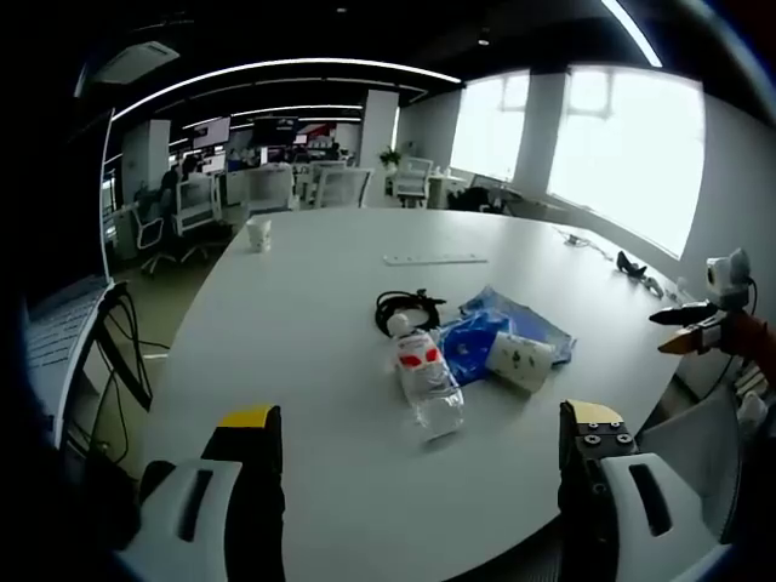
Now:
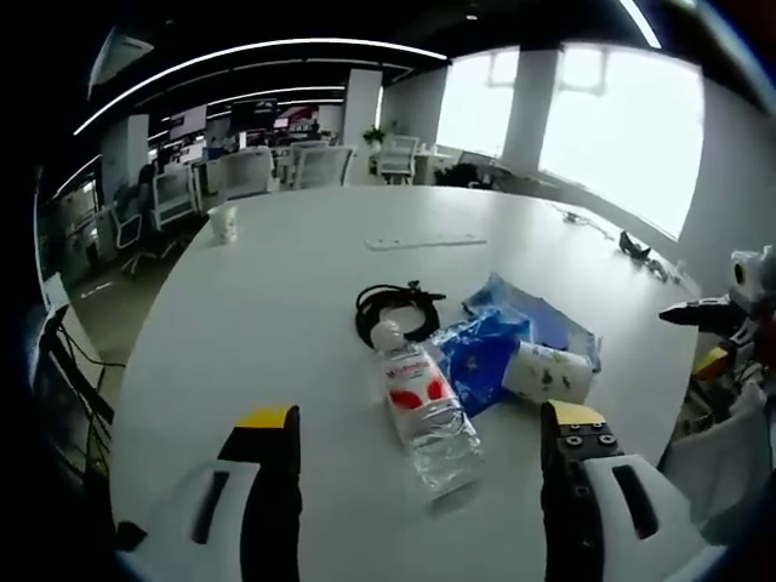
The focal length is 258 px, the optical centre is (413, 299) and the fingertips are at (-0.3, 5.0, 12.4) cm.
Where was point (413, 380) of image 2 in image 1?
[417, 349]
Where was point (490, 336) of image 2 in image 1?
[476, 329]
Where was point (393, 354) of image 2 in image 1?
[403, 337]
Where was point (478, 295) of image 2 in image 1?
[472, 301]
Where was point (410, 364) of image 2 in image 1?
[415, 339]
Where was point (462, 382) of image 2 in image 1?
[454, 361]
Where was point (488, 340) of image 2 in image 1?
[474, 331]
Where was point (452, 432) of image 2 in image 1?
[445, 393]
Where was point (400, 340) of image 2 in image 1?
[409, 328]
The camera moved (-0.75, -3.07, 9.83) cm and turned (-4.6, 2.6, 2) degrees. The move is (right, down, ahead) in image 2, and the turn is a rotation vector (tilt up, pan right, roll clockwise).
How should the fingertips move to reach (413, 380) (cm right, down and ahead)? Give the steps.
Match in image 1: (417, 349)
Lens distortion: small
Corrected for the turn = (417, 349) rotated by (4.6, -2.6, -2) degrees = (407, 328)
Shift in y = 328 - 380 = -52 px
Pixels from centre = 328 - 299 = 29 px
Depth = (focal length · move down - pixels from centre · move ahead) / shift = (258 · (-3.07) - 29 · 9.83) / (-52) = (-792.06 - 285.07) / (-52) = -1077.13 / (-52) = 20.7 cm
Right of the camera ≈ 0.0 cm
Down from the camera ≈ 6.8 cm
Offset = (right, down, depth) - fingertips = (0.0, 6.8, 20.7) - (-0.3, 5.0, 12.4) = (0.3, 1.8, 8.3) cm
Between the fingers? no
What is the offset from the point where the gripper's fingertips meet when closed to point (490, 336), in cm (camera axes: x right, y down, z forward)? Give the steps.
Match in image 1: (476, 329)
Lens distortion: small
Corrected for the turn = (476, 329) rotated by (4.6, -2.6, -2) degrees = (464, 306)
Shift in y = 306 - 336 = -30 px
Pixels from centre = 306 - 299 = 7 px
Depth = (focal length · move down - pixels from centre · move ahead) / shift = (258 · (-3.07) - 7 · 9.83) / (-30) = (-792.06 - 68.81) / (-30) = -860.87 / (-30) = 28.7 cm
Right of the camera ≈ 8.9 cm
Down from the camera ≈ 4.3 cm
Offset = (right, down, depth) - fingertips = (8.9, 4.3, 28.7) - (-0.3, 5.0, 12.4) = (9.2, -0.7, 16.3) cm
Between the fingers? no
